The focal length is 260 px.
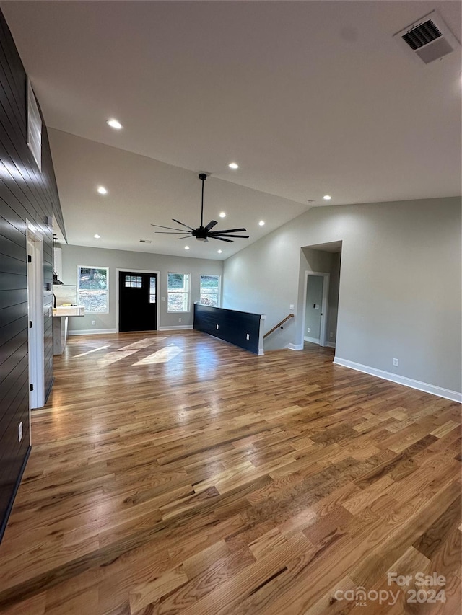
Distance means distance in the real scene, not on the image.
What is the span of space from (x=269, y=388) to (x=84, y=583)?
3003 millimetres

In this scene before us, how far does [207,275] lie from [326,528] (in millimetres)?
8696

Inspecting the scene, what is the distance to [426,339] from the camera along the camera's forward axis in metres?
4.11

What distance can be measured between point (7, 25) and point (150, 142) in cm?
161

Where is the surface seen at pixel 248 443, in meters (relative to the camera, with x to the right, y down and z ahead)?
(0.17, 1.35, 2.53)

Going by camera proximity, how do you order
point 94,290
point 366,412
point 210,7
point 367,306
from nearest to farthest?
1. point 210,7
2. point 366,412
3. point 367,306
4. point 94,290

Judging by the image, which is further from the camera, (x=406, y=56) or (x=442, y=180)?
(x=442, y=180)

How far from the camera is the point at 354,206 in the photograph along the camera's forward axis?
5.14 m

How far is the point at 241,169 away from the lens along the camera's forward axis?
3811 mm

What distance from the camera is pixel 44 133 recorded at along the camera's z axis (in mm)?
3041

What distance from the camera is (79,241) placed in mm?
7488

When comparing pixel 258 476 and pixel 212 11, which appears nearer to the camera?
pixel 212 11

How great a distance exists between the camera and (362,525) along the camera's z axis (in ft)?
5.53

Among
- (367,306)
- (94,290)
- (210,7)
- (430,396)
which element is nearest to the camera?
(210,7)

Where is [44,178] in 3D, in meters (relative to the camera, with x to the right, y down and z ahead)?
(-2.23, -1.55, 3.07)

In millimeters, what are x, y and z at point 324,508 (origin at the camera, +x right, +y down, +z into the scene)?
(661, 1423, 1810)

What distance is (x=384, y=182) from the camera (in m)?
3.64

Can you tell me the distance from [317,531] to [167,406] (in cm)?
212

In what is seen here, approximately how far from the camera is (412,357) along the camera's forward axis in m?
4.27

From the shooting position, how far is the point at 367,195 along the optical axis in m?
4.35

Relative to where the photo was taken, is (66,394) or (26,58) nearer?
(26,58)

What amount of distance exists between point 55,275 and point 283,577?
641 cm

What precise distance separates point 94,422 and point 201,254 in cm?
703
